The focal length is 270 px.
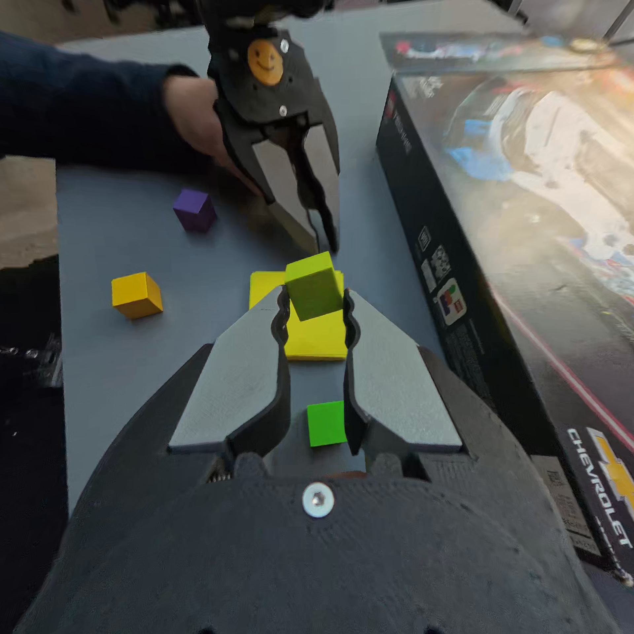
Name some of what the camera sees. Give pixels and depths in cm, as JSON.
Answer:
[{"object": "smaller bright green block", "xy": [325, 424], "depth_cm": 17.1}, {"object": "lime block", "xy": [314, 286], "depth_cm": 13.4}, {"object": "purple cube", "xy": [194, 210], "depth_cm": 23.8}]

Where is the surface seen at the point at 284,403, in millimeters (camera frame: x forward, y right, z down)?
(75, -9, 24)

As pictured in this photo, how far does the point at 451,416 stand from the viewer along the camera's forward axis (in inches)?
2.77

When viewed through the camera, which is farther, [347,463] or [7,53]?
[7,53]

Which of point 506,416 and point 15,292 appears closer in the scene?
point 506,416

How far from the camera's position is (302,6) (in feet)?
0.449

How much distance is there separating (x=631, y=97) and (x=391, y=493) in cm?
43.2

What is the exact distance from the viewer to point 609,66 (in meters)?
0.278

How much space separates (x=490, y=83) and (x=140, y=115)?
335 millimetres

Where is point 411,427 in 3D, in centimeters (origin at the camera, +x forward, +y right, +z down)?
(6.7, 2.4, 2.8)

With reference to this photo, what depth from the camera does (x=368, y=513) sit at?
0.157 feet

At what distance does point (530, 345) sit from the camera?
149 mm

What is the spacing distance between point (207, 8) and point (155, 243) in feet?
0.566

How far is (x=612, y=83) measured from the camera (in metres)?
0.267

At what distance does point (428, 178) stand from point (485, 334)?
13.4 centimetres

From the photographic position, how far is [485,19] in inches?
18.89

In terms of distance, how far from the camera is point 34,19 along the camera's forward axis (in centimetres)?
188.8

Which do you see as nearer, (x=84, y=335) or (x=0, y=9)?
(x=84, y=335)
